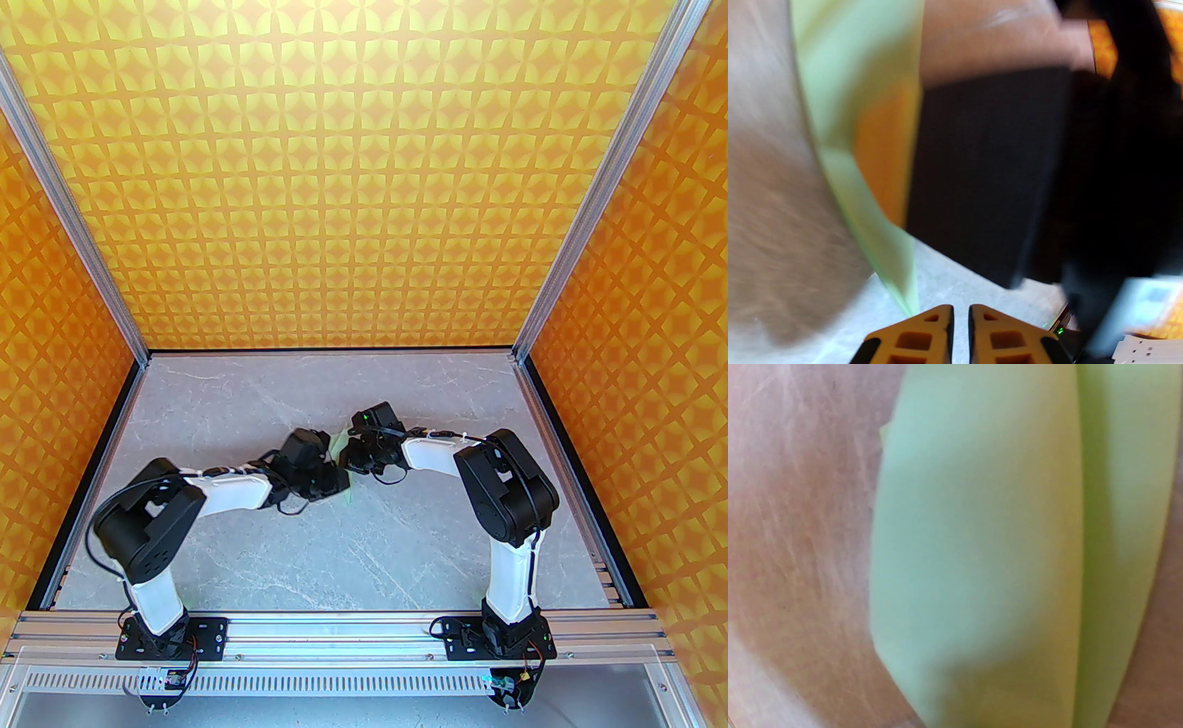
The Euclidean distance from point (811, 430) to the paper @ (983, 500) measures 10.4 centimetres.
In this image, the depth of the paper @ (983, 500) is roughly 8.3 centimetres.
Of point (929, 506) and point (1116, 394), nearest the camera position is point (1116, 394).
